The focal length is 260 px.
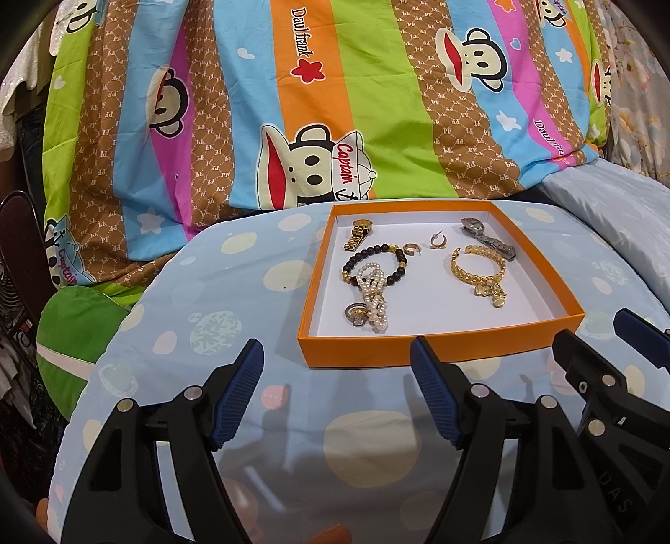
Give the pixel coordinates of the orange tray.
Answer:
[438,347]

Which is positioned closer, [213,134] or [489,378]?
[489,378]

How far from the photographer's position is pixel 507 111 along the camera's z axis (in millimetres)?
398

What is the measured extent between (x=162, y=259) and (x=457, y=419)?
0.555 metres

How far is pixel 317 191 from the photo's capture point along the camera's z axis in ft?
1.361

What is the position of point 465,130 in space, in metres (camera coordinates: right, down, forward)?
(0.251, -0.272, 0.396)

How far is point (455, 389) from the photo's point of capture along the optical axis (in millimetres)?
74

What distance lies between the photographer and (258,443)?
0.406 ft

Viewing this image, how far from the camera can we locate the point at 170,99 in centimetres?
40.9

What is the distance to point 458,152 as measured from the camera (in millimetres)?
410

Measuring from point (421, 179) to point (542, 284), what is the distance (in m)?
0.306

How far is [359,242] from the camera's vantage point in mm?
280

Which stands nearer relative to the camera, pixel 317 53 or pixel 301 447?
pixel 301 447

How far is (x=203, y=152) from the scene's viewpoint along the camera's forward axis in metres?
0.459

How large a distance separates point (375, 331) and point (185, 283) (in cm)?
22.5

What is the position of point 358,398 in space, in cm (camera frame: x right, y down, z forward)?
(1.4, 7.7, 14.4)

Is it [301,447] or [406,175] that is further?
[406,175]

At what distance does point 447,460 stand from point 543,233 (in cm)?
30.3
